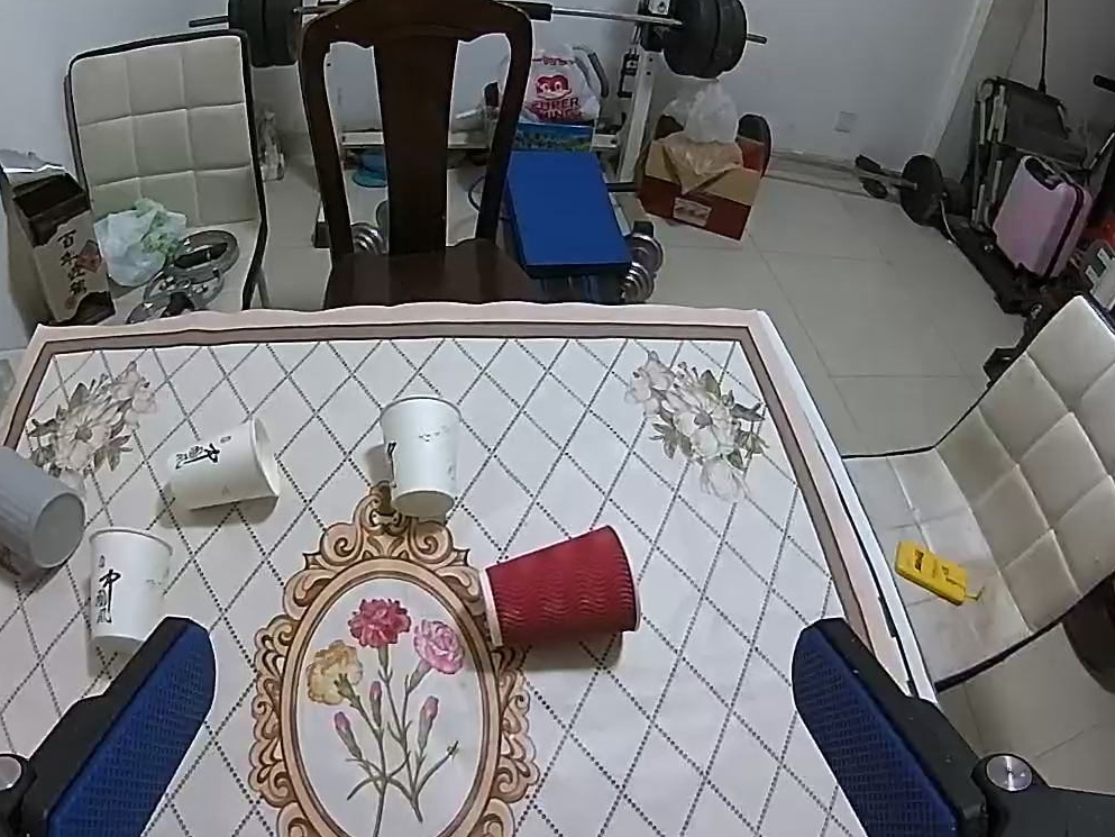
Does moving the white cup at (x=125, y=590) to the image centre require increasing its x-coordinate?
(A) no
(B) yes
Answer: B
If a hook dragged the white cup at (x=125, y=590) horizontally until it reached the nearer side edge of the picture, would it move right or left?
(A) right
(B) left
Answer: B
Suppose the arm on whichever side of the frame is closer handles the grey mug. Is that the left-side arm?
(A) no
(B) yes
Answer: B
